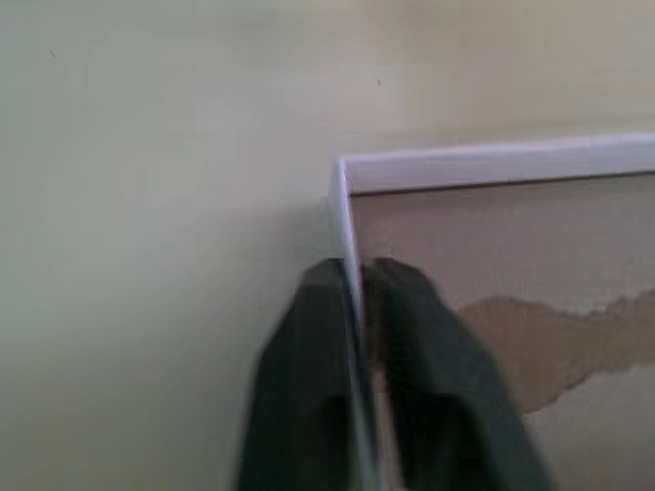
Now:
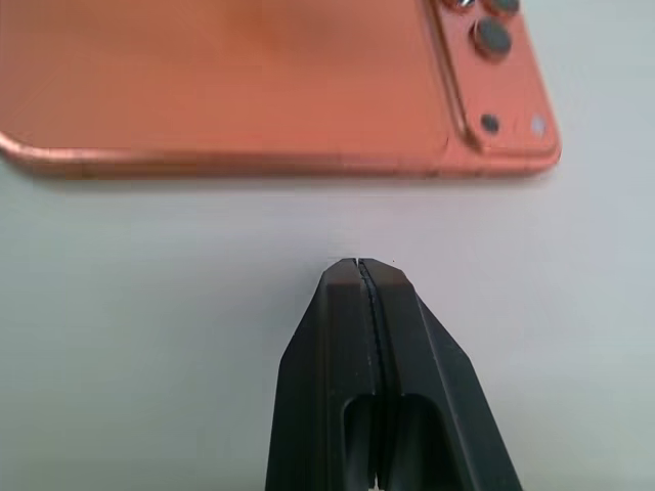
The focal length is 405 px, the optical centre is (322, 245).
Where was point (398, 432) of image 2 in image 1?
on the gripper
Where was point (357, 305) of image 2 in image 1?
on the gripper
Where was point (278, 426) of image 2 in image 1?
on the gripper
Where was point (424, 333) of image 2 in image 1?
on the gripper
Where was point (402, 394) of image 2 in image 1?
on the gripper
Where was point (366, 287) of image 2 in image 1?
on the gripper
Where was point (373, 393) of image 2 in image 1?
on the gripper
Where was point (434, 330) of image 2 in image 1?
on the gripper
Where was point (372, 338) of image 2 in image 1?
on the gripper
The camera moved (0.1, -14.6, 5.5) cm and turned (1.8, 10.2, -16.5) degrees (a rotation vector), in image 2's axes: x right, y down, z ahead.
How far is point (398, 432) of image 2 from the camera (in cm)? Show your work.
Same point in image 1: it moves with the camera, so can't triangulate
Depth ≈ 6.1 cm
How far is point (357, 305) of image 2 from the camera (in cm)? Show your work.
Same point in image 1: it moves with the camera, so can't triangulate
Depth ≈ 7.1 cm
